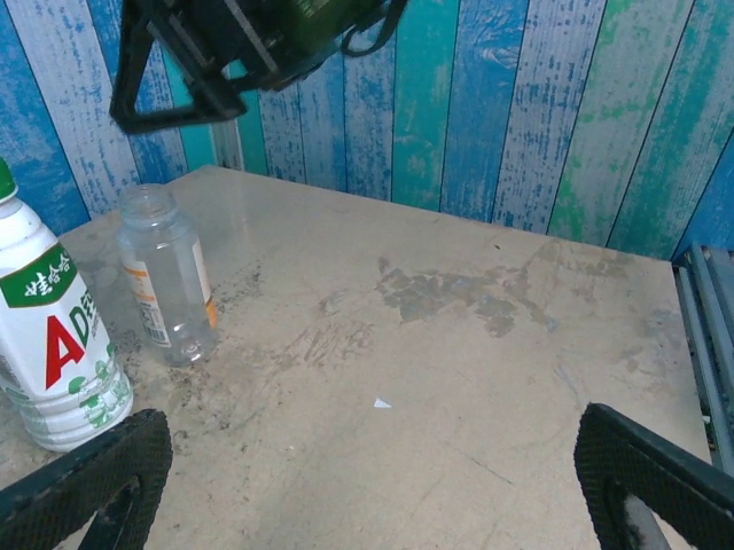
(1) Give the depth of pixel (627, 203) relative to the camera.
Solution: 58.0 cm
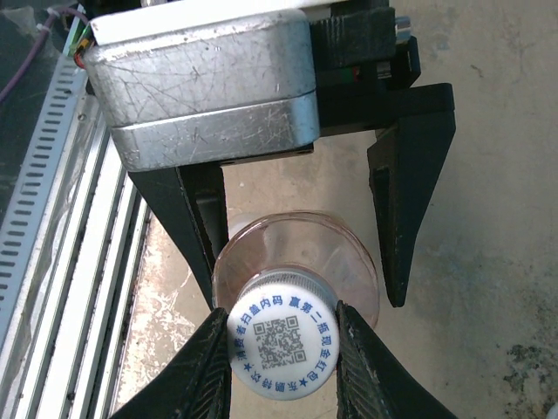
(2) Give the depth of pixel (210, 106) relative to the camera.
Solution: 6.1 cm
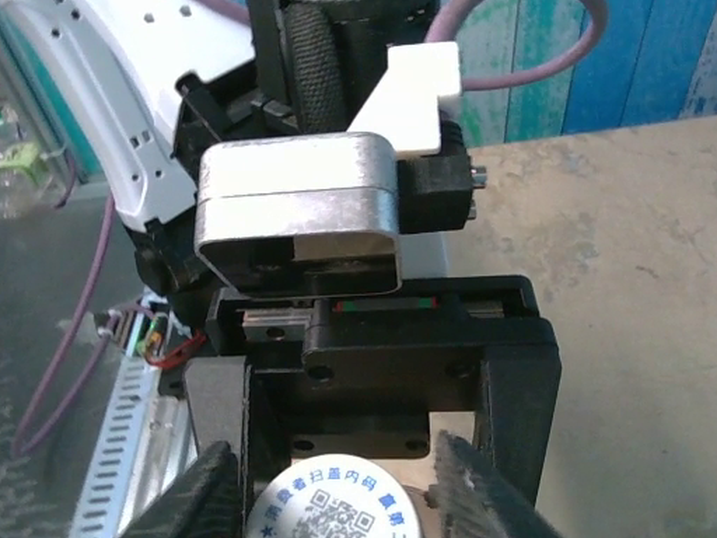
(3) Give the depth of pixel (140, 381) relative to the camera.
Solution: 51.0 cm
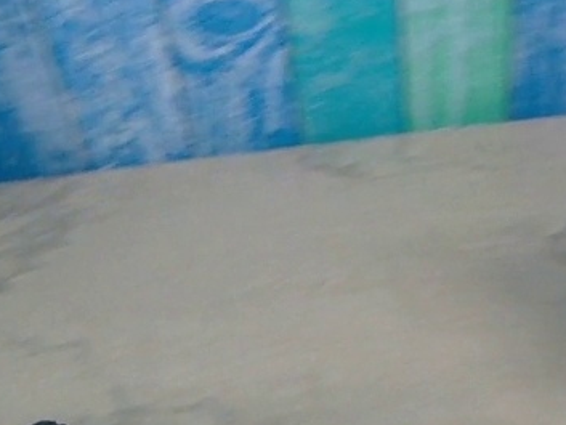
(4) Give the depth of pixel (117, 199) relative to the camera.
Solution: 51.4 cm
